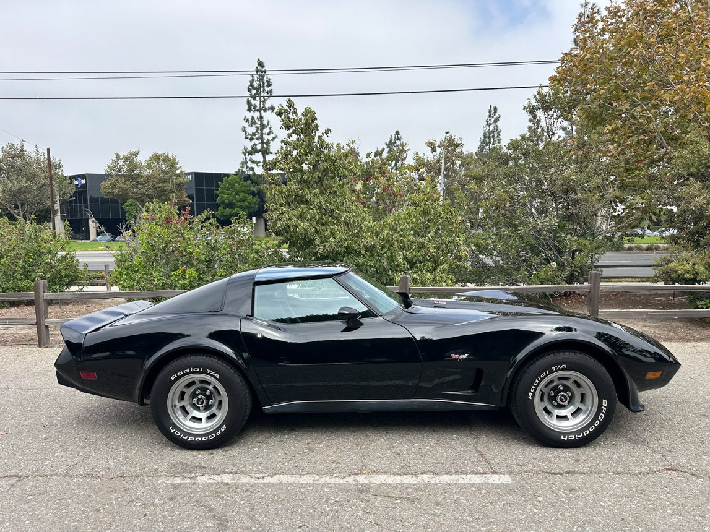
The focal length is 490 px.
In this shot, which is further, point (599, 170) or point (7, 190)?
point (7, 190)

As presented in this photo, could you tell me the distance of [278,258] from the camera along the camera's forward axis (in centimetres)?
866

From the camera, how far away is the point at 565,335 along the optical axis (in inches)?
137

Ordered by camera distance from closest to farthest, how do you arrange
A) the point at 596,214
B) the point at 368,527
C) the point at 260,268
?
1. the point at 368,527
2. the point at 260,268
3. the point at 596,214

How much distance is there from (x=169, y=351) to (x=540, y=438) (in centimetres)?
273

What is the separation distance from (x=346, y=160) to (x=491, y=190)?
12.8 feet

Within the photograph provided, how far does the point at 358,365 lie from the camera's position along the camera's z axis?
3559 millimetres

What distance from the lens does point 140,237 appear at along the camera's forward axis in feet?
28.1

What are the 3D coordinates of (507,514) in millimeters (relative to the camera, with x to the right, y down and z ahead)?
(827, 1350, 2668)

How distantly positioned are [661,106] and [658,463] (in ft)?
26.5

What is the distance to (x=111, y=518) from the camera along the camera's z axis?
272 cm

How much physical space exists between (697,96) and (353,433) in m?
7.58

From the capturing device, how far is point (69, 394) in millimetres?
4926

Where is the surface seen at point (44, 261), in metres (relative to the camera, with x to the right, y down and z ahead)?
(-6.52, -0.08, 10.32)

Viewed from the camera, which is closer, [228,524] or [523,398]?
[228,524]

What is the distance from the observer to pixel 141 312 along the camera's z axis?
13.0ft

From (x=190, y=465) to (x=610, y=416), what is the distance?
9.56ft

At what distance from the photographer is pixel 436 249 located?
28.1 feet

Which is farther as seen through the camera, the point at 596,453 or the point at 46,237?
the point at 46,237

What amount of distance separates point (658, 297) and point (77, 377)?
11498 millimetres

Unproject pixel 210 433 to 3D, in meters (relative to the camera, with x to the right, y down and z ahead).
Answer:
(-1.04, 1.22, 3.55)

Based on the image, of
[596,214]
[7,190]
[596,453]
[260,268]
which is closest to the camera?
[596,453]

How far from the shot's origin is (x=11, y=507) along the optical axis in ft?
9.32
